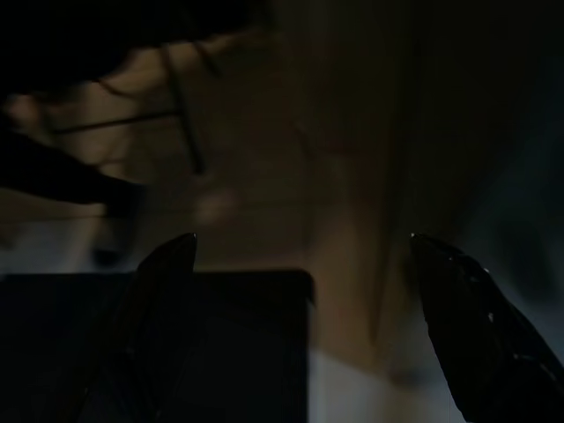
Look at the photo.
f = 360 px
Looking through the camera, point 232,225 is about 91 cm away.
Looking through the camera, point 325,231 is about 85 cm away.
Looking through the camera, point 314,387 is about 69 cm away.
